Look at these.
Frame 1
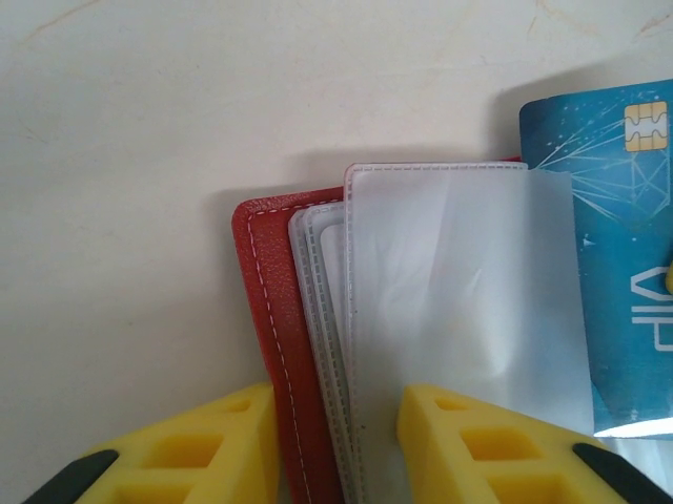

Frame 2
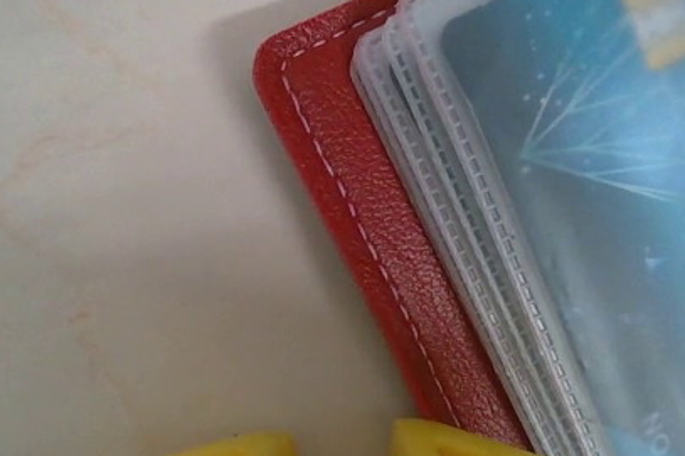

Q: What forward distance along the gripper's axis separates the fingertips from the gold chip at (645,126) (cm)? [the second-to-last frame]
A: About 2.8 cm.
